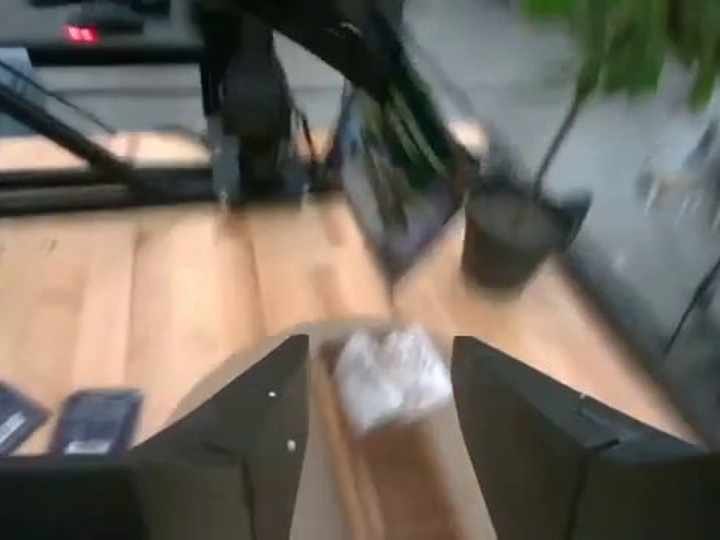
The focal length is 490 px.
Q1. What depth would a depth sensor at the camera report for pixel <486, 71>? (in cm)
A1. 335.3 cm.

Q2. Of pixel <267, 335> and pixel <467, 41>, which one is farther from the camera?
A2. Farther: pixel <467, 41>

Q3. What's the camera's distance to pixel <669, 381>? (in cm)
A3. The camera is 51.6 cm from pixel <669, 381>.

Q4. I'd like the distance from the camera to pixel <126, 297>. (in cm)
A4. 51.3 cm, roughly.

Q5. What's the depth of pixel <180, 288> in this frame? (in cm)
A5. It's 53.2 cm away.

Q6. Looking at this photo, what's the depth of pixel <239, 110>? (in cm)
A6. Somewhere near 56.5 cm.

